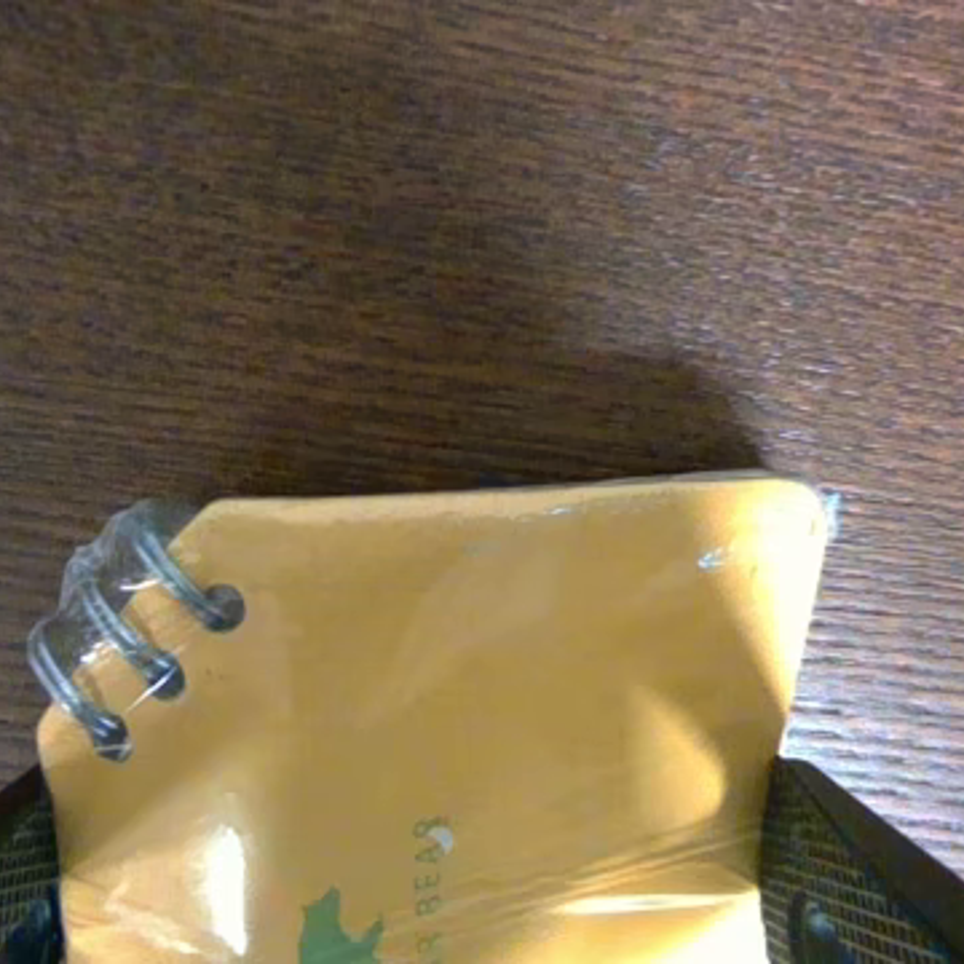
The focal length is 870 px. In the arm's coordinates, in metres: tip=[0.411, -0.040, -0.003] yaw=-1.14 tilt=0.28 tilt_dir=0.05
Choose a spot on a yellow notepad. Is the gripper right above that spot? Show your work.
Yellow notepad: at (445, 777)
Going straight down, the gripper lands at: (426, 798)
Error right in the picture ≈ 0.001 m
Error up in the picture ≈ 0.006 m
Picture right, in the arm's axes = (cos(yaw), sin(yaw)) = (cos(-1.14), sin(-1.14)) = (0.418, -0.909)
Picture up, in the arm's axes = (-sin(yaw), cos(yaw)) = (0.909, 0.418)
Move = error right × picture right + error up × picture up = 0.001 × (0.418, -0.909) + 0.006 × (0.909, 0.418) = (0.006, 0.002) m
Goal = tip + move = (0.411, -0.040) + (0.006, 0.002) = (0.417, -0.038) m
Distance to move = √(0.006² + 0.002²) = 0.006 m
Lined up (within 0.02 m)? 0.006 < 0.02, so yes
